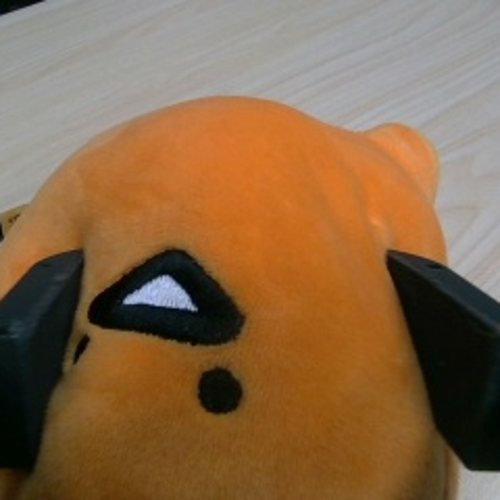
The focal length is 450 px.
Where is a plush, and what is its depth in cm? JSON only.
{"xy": [240, 392], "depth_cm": 7.2}
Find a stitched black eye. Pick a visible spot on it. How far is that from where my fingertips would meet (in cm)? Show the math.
Where the fingertips would meet: pixel (232, 280), depth ≈ 11.4 cm
Stitched black eye: pixel (167, 303), depth ≈ 7.8 cm
Ahead = object depth - fingertip depth = 7.8 - 11.4 = -3.6 cm
Right of the fingertips ≈ -1.4 cm
Down from the fingertips ≈ 0.2 cm
Distance = √(ahead² + right² + down²) = √((-3.6)² + (-1.4)² + 0.2²) = 3.9 cm
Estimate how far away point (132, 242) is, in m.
0.083
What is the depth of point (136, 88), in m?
0.288
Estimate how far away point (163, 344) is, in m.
0.075
